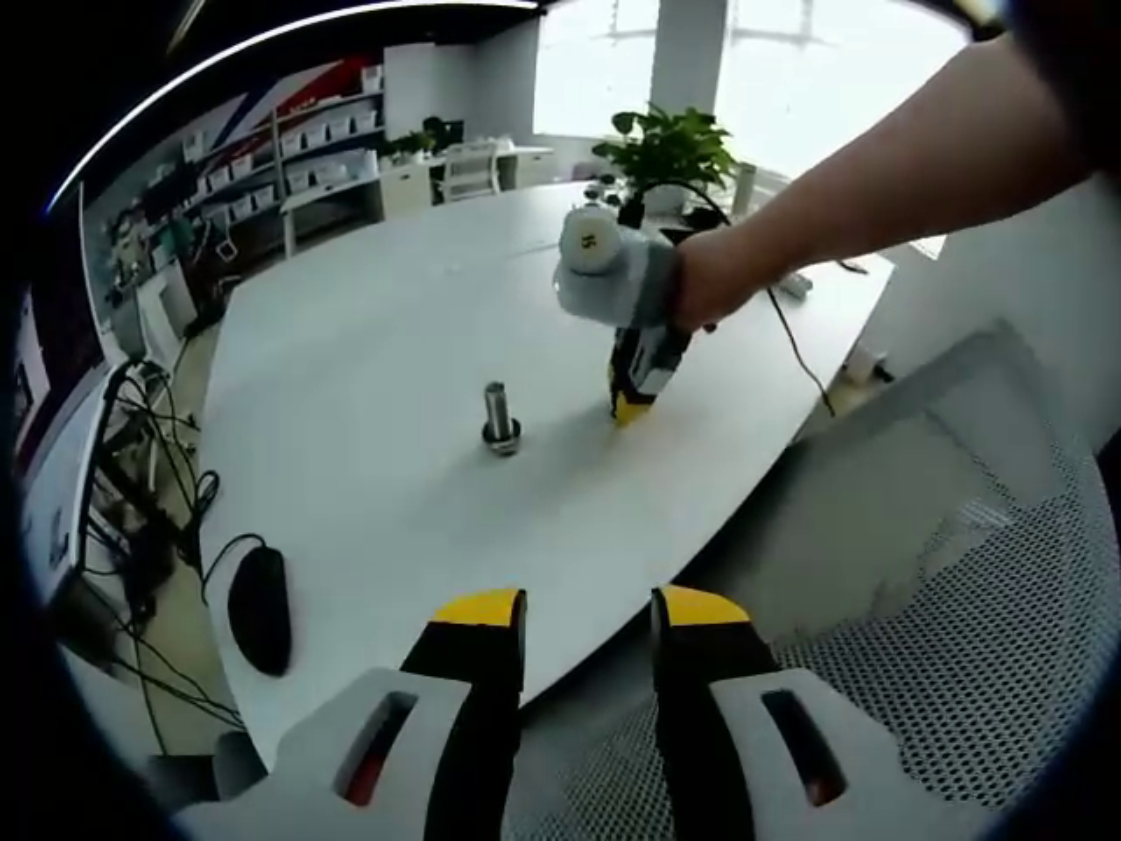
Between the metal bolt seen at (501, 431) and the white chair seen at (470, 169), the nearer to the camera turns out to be the metal bolt.
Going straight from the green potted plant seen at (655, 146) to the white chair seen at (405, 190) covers 2606 millimeters.
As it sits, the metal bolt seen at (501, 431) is 66 millimeters tall.
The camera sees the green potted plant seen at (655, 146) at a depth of 802 millimeters.
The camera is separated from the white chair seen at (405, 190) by 2388 millimeters.
